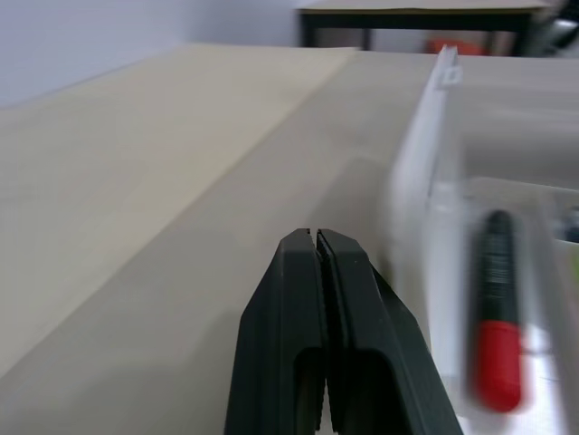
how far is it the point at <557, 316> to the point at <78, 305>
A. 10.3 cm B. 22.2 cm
B

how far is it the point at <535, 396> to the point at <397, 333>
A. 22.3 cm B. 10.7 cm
B

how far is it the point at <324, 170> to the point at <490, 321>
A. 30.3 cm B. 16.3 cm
B

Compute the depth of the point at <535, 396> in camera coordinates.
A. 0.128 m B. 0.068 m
A

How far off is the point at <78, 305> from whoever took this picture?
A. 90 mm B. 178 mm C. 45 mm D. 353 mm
B

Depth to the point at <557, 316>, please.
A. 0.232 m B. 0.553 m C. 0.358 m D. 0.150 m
D

